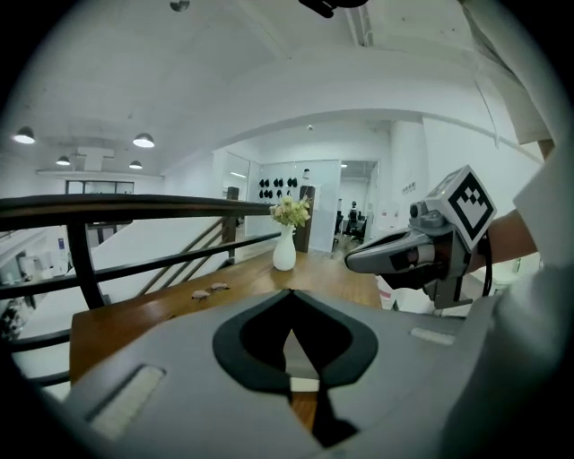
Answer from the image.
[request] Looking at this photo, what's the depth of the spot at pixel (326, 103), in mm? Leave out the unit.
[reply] 1167
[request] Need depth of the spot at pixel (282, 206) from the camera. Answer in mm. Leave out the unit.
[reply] 531
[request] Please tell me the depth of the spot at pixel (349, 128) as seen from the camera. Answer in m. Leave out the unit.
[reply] 2.665
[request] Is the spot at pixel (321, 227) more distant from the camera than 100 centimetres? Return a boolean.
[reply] True
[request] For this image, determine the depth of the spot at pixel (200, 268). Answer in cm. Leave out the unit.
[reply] 181.0
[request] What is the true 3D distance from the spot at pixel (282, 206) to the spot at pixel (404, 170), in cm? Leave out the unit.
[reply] 220.4
